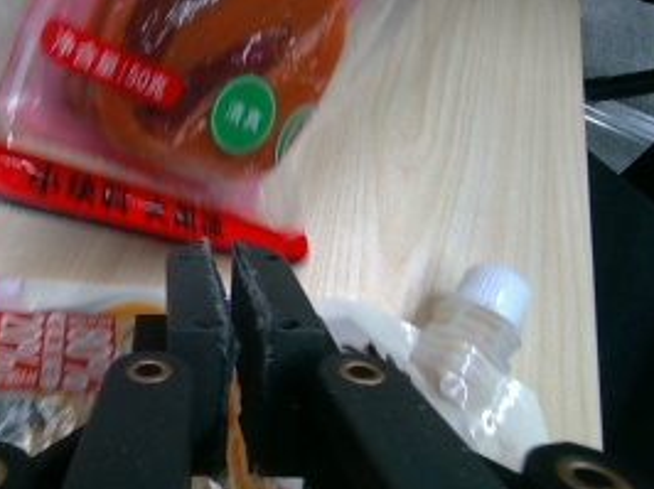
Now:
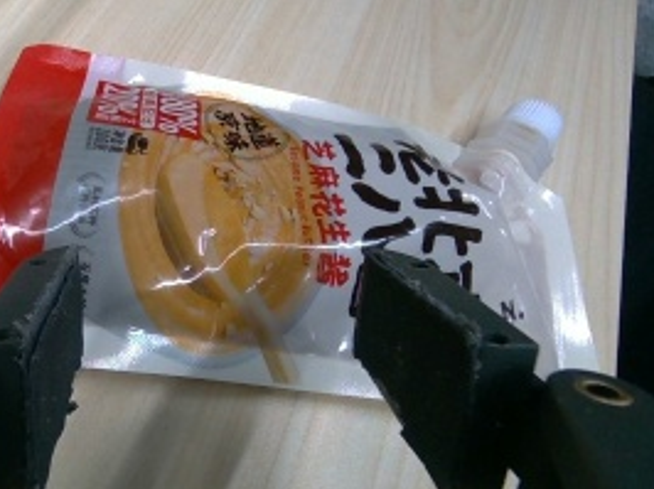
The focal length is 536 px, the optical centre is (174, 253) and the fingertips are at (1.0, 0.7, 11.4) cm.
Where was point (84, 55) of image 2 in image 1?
out of view
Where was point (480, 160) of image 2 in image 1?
[439, 356]
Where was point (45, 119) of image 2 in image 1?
out of view
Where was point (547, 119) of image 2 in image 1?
[508, 296]
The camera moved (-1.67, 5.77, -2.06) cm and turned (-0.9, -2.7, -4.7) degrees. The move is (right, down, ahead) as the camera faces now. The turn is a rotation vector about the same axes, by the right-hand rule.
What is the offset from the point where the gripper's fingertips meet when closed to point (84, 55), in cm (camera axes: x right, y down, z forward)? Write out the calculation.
Same point in image 1: out of view, so can't triangulate
Depth by eye: about 15.4 cm
Right of the camera = (x - centre x) * depth / focal length = (84 - 174) * 15.4 / 536 = -2.6 cm
Down from the camera = (y - centre y) * depth / focal length = (55 - 253) * 15.4 / 536 = -5.7 cm
Offset = (right, down, depth) - fingertips = (-2.6, -5.7, 15.4) - (1.0, 0.7, 11.4) = (-3.6, -6.4, 4.0) cm
If I closed now, would that point be between the fingertips? no
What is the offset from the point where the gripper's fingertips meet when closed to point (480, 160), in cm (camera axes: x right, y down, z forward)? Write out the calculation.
Same point in image 1: (439, 356)
Lens distortion: small
Without the rotation = (439, 356) rotated by (0.9, 2.7, 4.7) degrees = (461, 373)
Shift in y = 373 - 160 = 213 px
Pixels from centre = 373 - 253 = 120 px
Depth = (focal length * move down - pixels from centre * move ahead) / shift = (536 * 5.77 - 120 * (-2.06)) / 213 = (3092.72 - (-247.2)) / 213 = 3339.92 / 213 = 15.7 cm
Right of the camera = (x - centre x) * depth / focal length = (480 - 174) * 15.7 / 536 = 9.0 cm
Down from the camera = (y - centre y) * depth / focal length = (160 - 253) * 15.7 / 536 = -2.7 cm
Offset = (right, down, depth) - fingertips = (9.0, -2.7, 15.7) - (1.0, 0.7, 11.4) = (8.0, -3.4, 4.3) cm
If I closed now, would that point be between the fingertips? no
